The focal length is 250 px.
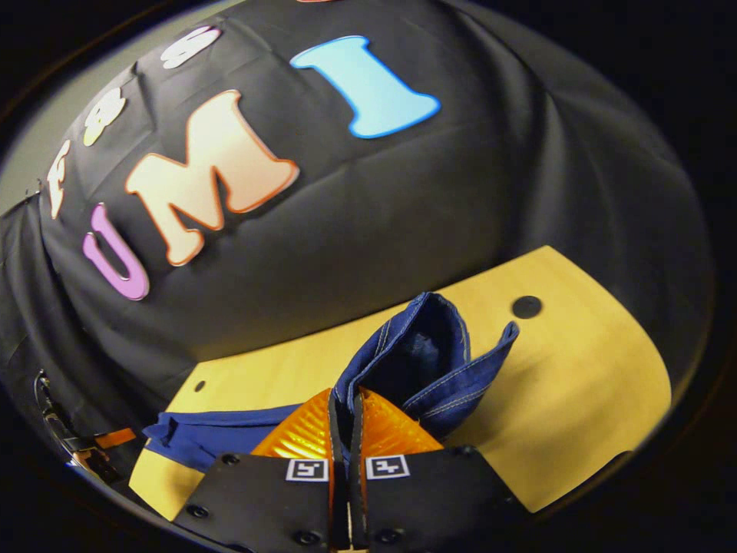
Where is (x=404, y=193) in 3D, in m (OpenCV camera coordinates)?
(0.065, -0.161, 0.402)

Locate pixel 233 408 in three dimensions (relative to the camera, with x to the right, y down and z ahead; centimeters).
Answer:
(-29.1, 33.3, 41.2)

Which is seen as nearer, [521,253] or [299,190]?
[299,190]

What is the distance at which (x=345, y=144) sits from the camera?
0.36 metres

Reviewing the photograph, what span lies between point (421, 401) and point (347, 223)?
368 millimetres

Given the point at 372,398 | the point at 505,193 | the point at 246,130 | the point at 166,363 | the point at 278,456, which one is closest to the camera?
the point at 278,456

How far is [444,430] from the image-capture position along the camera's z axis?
0.11 metres

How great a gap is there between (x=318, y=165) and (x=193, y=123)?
30.9 centimetres

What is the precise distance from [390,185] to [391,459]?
41.5cm

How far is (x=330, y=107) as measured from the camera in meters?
0.33

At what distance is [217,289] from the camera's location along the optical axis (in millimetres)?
492

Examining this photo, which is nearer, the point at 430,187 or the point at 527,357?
the point at 527,357

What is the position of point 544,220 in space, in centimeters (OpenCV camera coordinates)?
(38.5, -13.9, 42.0)

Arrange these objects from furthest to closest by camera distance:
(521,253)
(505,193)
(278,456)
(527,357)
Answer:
(521,253) > (505,193) > (527,357) > (278,456)

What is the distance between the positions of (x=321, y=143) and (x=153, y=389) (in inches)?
50.22

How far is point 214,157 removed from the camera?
0.35 metres

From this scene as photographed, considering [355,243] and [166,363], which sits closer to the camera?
[355,243]

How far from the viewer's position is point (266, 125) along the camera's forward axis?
0.34 metres

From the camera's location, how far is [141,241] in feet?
1.35

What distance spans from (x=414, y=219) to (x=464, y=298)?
189 mm

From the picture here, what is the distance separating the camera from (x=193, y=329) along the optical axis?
550 millimetres

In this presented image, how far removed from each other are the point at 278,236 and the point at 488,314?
16.13 inches

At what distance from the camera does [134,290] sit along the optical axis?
0.46m
